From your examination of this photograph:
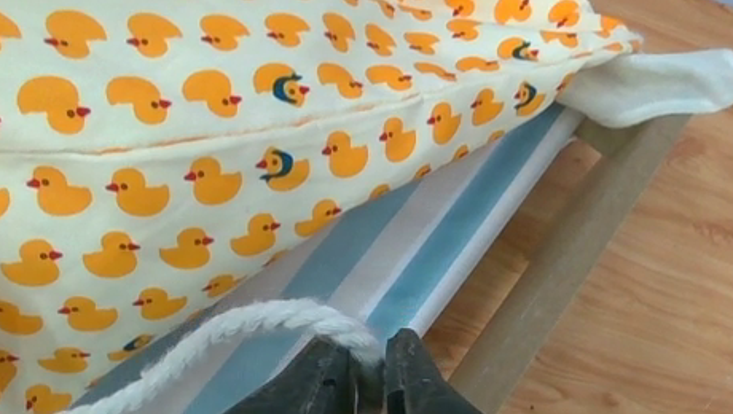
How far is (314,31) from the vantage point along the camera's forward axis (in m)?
0.235

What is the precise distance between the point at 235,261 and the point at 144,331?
3.9cm

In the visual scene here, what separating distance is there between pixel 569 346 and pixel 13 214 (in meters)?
0.322

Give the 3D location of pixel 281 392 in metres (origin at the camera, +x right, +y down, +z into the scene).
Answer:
(-0.012, 0.028, 0.100)

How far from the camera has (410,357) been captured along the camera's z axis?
11.6 cm

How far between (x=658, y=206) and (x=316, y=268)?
264mm

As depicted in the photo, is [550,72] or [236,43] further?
[550,72]

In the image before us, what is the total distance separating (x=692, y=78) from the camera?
304mm

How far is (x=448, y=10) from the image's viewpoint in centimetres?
31.0

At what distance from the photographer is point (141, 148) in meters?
0.198

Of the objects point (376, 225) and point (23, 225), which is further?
point (376, 225)

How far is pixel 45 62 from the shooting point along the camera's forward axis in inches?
7.48

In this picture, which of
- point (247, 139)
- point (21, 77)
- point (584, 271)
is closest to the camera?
point (21, 77)

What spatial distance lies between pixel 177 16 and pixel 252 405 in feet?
0.488

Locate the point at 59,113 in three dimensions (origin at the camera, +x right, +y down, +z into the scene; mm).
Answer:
(-83, -25, 190)

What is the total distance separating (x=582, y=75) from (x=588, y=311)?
16.7cm

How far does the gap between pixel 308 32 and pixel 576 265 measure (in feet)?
0.449

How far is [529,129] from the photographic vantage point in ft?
1.148

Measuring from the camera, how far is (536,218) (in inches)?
17.44

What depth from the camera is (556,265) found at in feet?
0.885

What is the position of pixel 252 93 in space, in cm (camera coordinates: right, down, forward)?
(-3.5, -3.5, 21.4)

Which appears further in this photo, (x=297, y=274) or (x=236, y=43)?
(x=297, y=274)

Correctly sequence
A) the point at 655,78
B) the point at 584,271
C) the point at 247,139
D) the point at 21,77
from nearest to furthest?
the point at 21,77 → the point at 247,139 → the point at 584,271 → the point at 655,78
